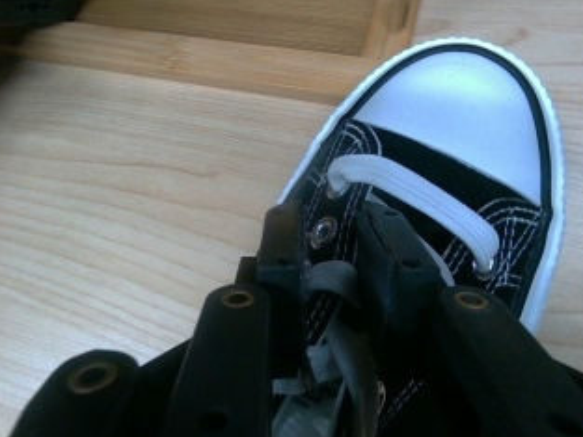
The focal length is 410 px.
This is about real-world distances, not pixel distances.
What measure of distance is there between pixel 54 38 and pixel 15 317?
0.145 meters

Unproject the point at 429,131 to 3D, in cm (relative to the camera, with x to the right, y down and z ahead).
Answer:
(4.7, -3.0, 13.7)

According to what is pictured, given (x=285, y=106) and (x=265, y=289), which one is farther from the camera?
(x=285, y=106)

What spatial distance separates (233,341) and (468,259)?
78 mm

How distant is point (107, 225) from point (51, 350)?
0.058 meters

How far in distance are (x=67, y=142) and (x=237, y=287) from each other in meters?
0.171

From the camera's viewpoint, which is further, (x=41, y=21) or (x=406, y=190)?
(x=41, y=21)

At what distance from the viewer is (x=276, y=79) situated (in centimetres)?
18.4

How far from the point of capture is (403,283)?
7.6cm

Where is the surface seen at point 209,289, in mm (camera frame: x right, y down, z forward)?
(-34, 30, 170)

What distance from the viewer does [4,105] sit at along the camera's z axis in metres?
0.217

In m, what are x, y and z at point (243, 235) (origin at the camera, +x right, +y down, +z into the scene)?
(-0.021, 0.007, 0.174)

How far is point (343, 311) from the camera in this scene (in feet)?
0.325

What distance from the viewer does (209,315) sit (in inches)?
2.69

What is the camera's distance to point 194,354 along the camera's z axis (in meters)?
0.059

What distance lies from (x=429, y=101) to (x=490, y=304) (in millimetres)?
94

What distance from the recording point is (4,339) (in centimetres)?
17.8

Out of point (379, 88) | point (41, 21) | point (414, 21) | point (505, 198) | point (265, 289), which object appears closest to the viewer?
point (265, 289)

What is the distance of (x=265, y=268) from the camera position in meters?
0.078

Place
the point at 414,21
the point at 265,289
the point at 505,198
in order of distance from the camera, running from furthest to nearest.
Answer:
1. the point at 414,21
2. the point at 505,198
3. the point at 265,289

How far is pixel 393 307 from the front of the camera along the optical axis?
0.078 metres

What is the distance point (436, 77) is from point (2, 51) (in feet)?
0.759

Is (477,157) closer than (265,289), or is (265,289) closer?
(265,289)
